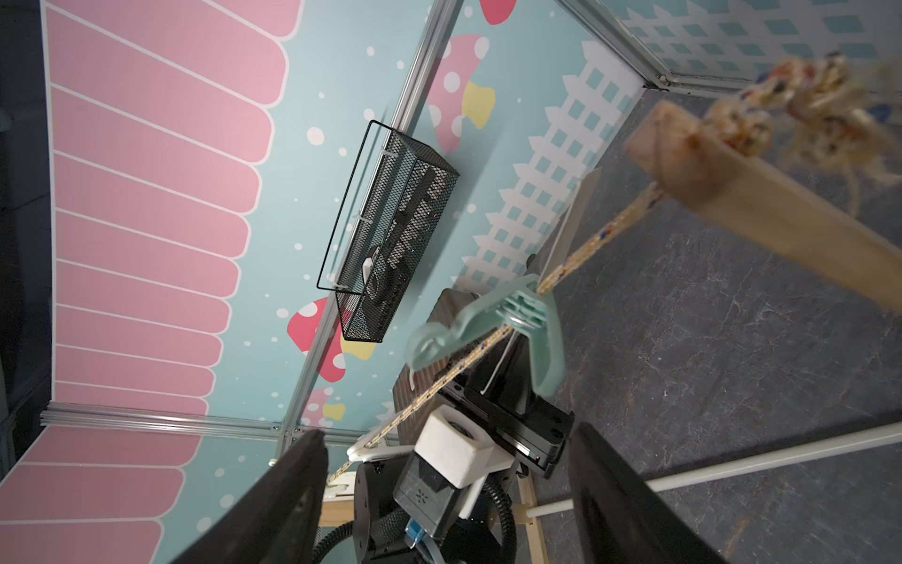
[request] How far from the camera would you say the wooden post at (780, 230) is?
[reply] about 2.8 in
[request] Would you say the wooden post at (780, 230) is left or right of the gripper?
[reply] right
